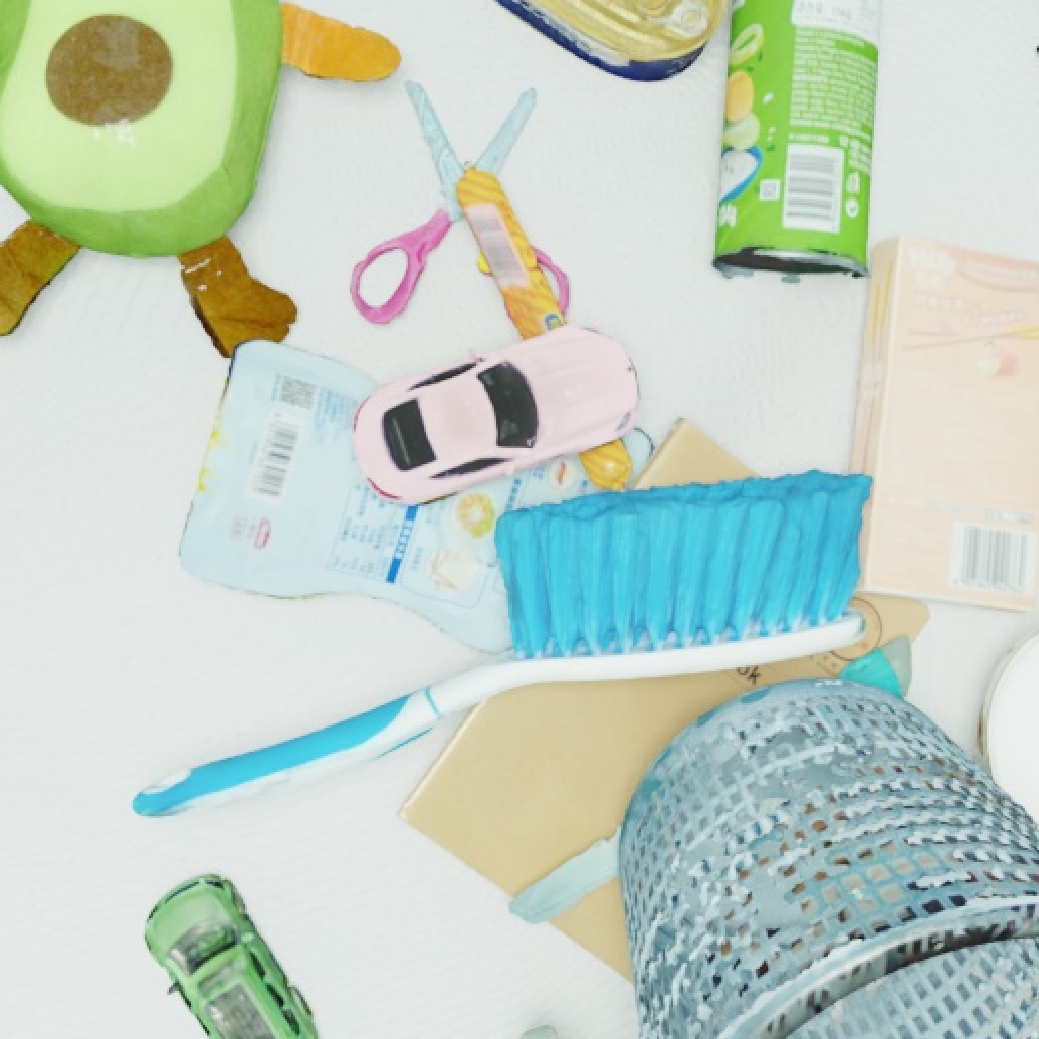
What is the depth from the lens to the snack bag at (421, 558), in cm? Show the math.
Edges: (223, 385), (590, 490)
Real span across the view ≈ 16.5 cm
Span in pixels = √((590 − 223)² + (490 − 385)²) = 382 px
Focal length ≈ 1840 px
Depth = focal length × real span ÷ span in pixels = 1840 × 16.5 ÷ 382 = 79.5 cm
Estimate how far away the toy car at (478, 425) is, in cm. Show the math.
Edges: (356, 461), (635, 368)
Real span across the view ≈ 12.2 cm
Span in pixels = √((635 − 356)² + (461 − 368)²) = 294 px
Depth = focal length × real span ÷ span in pixels = 1840 × 12.2 ÷ 294 = 76.4 cm
